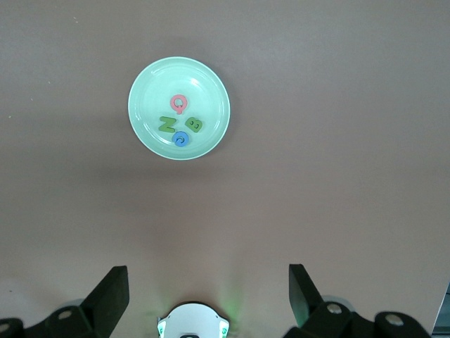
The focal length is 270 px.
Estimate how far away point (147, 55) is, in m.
0.519
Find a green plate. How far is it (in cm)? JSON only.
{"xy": [211, 92], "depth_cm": 53.8}
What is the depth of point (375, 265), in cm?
68.7
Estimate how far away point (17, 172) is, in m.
0.584
